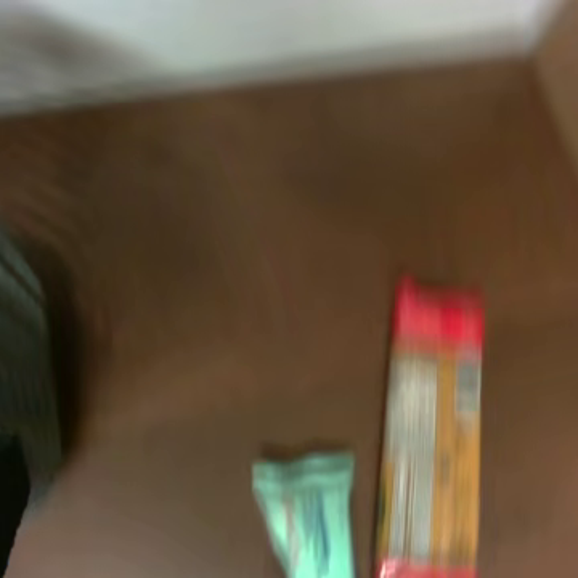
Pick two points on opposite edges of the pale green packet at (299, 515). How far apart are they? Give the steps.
Actual size ~ 6.9 cm
Edges: (264, 515), (349, 515)
Size in the image = 349 - 264 = 85 px
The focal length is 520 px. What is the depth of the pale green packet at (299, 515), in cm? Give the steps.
Depth = focal length * actual size / size in the image = 520 * 6.9 / 85 = 42.2 cm
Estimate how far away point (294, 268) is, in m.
0.519
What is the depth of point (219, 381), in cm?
47.8
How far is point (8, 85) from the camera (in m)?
0.526
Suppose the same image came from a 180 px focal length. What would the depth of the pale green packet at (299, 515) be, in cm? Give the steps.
Depth = focal length * actual size / size in the image = 180 * 6.9 / 85 = 14.6 cm
